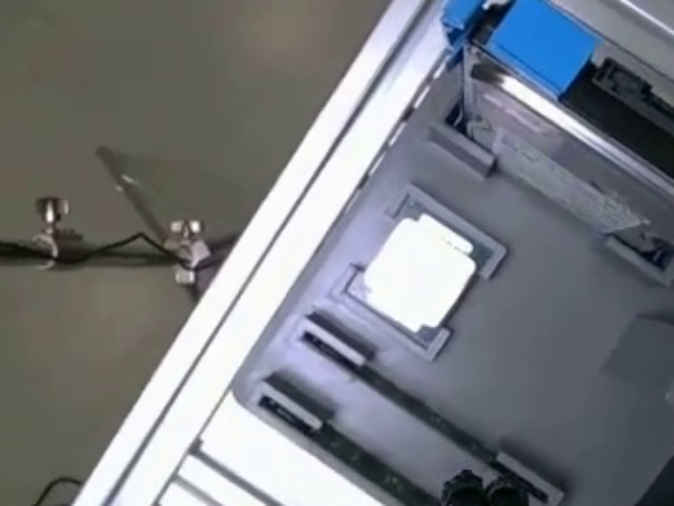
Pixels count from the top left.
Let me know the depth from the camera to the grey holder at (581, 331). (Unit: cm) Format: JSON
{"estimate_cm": 34.6}
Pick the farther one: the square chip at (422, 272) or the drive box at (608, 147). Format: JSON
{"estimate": "square chip"}
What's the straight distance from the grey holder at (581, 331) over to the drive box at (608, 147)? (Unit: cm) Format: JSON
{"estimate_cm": 15.8}
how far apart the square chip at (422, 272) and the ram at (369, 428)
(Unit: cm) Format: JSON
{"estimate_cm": 8.1}
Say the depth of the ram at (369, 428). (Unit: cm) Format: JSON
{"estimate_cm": 36.2}
